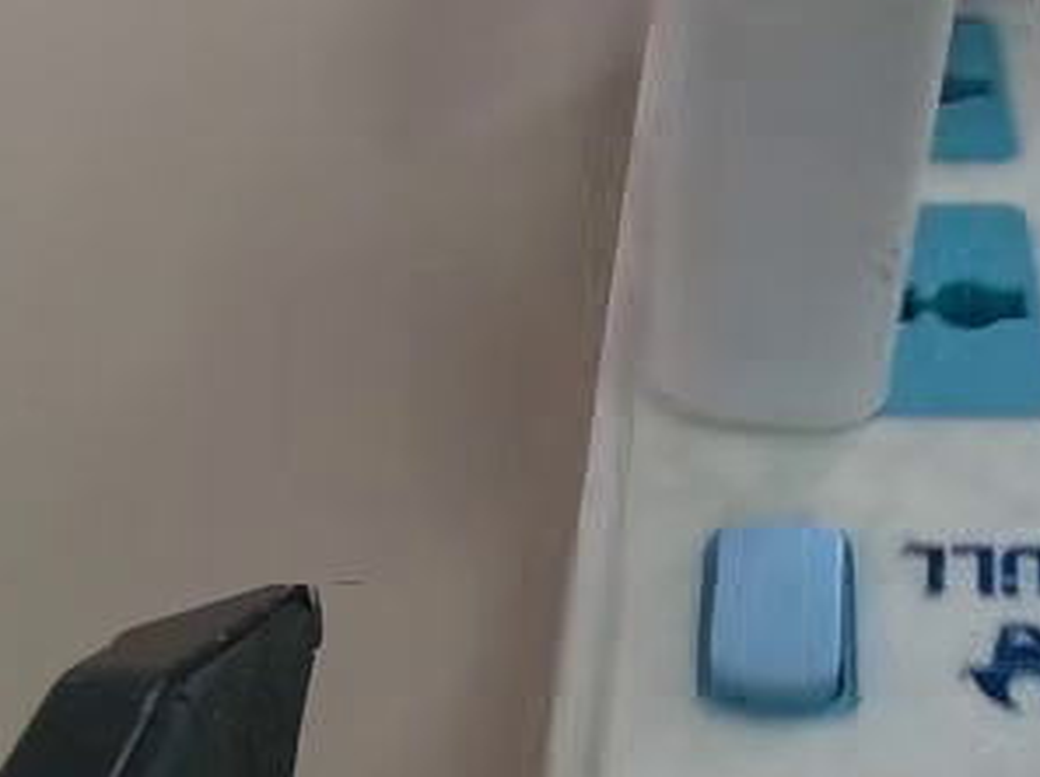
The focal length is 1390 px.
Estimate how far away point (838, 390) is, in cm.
12.2
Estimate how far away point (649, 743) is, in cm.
10.4
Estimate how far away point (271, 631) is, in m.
0.10
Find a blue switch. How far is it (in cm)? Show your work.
Position in the image: (775, 614)
Endpoints: (698, 619), (852, 619)
Size in pixels = 852 - 698 = 154 px
Real size ≈ 1.2 cm
Distance = focal length · real size / size in pixels = 1390 · 1.2 / 154 = 10.8 cm
